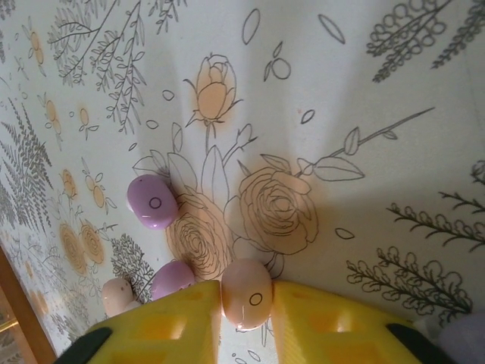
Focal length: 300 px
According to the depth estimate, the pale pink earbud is 8.4 centimetres from the camera.
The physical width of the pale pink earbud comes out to 1.5 centimetres.
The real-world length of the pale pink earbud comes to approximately 2.1 centimetres.
